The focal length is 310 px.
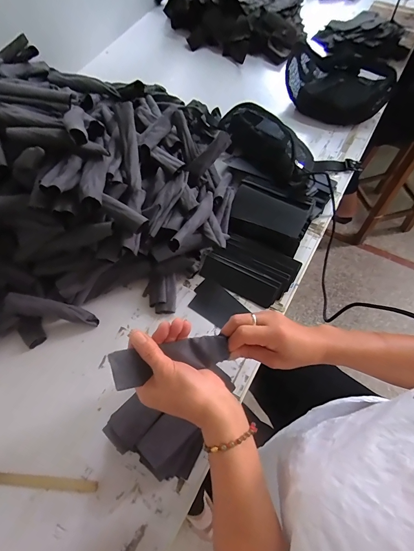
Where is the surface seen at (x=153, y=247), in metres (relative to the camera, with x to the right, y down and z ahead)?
(-0.099, -0.051, 0.573)

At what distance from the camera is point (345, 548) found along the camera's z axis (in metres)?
0.203

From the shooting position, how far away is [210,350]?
379mm

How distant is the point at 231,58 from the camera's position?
98.0 cm

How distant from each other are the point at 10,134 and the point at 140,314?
1.167 ft

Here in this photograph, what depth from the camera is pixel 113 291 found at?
2.038ft

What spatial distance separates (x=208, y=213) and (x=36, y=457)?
497 millimetres

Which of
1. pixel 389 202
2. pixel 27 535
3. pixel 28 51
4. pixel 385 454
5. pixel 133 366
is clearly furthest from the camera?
pixel 389 202

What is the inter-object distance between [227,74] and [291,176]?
0.566m

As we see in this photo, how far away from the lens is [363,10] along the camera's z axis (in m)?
1.108

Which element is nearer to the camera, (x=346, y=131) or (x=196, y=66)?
(x=346, y=131)

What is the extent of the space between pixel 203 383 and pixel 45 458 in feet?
1.076

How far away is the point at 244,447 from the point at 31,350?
0.435m

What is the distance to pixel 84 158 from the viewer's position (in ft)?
1.634

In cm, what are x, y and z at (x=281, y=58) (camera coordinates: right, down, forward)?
(22.5, -65.0, 95.8)

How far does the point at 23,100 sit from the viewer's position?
1.723 ft

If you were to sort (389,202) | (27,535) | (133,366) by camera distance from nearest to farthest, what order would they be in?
1. (133,366)
2. (27,535)
3. (389,202)

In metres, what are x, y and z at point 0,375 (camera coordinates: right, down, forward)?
(-0.365, 0.178, 0.544)

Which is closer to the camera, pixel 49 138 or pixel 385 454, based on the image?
pixel 385 454

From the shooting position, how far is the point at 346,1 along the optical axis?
111.9 centimetres

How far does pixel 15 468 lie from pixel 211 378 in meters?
0.368

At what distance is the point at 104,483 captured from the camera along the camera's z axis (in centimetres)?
46.4
